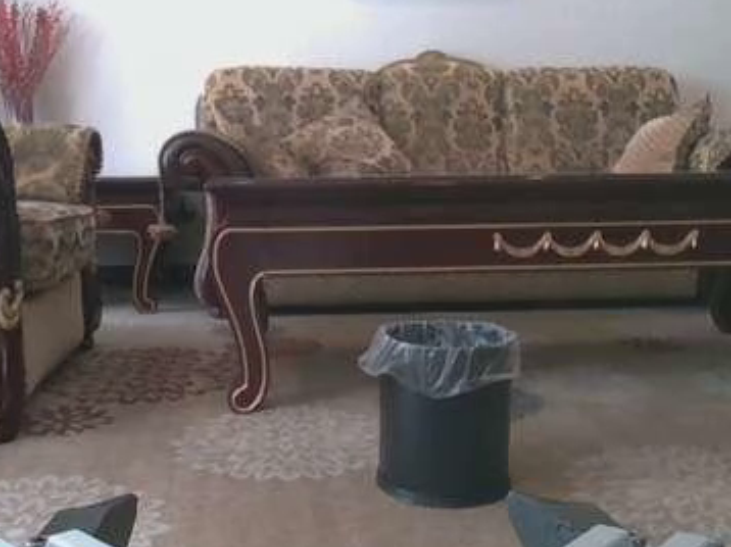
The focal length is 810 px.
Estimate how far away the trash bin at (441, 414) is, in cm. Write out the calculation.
Physical size ≈ 20.1 cm
Opposite edges: (380, 414), (509, 414)
Apparent size = 509 − 380 = 129 px
Depth = focal length × physical size / apparent size = 810 × 20.1 / 129 = 126.2 cm
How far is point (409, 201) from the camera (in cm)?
169.6
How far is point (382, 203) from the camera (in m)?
1.696
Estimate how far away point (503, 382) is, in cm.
124.6
